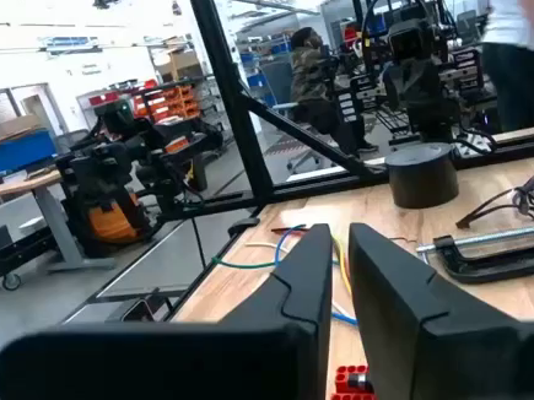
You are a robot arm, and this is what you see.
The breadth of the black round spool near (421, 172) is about 9.7 centimeters.
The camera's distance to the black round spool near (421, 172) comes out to 58.9 centimeters.
